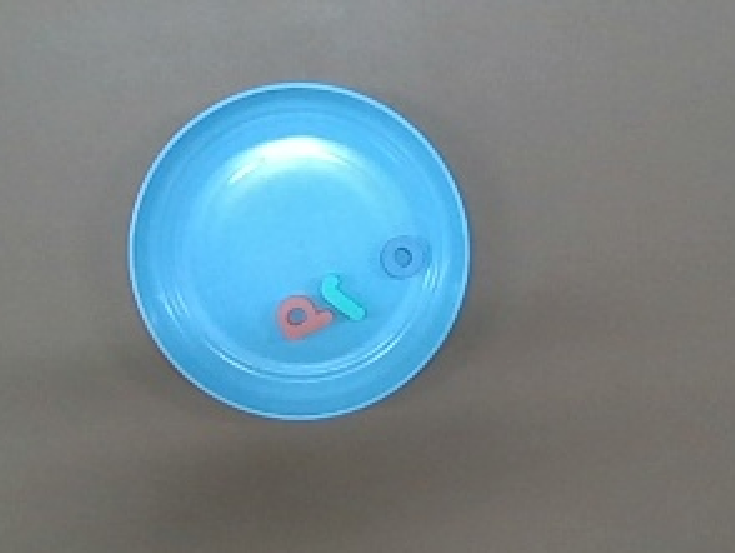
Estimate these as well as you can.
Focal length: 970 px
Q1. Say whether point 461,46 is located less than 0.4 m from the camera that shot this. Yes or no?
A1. no

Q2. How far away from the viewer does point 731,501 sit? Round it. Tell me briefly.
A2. It's about 0.63 m away.

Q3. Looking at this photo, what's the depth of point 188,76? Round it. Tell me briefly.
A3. 0.57 m or so.

